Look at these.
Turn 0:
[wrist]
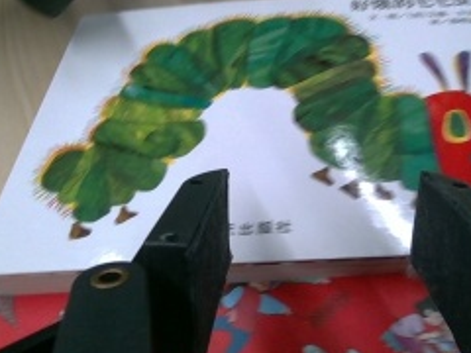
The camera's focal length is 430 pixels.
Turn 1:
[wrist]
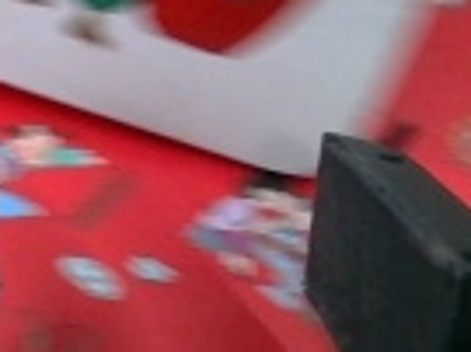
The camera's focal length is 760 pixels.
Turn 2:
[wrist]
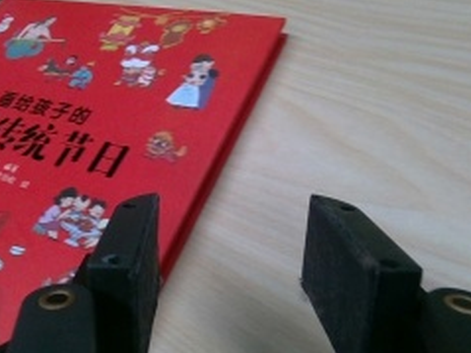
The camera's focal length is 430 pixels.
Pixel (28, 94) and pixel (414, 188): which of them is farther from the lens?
Pixel (28, 94).
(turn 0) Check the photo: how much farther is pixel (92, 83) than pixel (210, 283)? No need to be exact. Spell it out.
Ten centimetres.
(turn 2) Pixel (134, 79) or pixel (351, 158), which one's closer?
Pixel (351, 158).
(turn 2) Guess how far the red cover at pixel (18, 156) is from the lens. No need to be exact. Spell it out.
Seventeen centimetres.
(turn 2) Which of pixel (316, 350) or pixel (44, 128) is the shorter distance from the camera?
Pixel (316, 350).
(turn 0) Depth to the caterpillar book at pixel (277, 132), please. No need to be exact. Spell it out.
Fourteen centimetres.
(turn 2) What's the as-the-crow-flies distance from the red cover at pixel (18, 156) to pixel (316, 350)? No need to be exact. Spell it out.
Thirteen centimetres.
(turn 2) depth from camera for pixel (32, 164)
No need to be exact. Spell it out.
Seventeen centimetres.
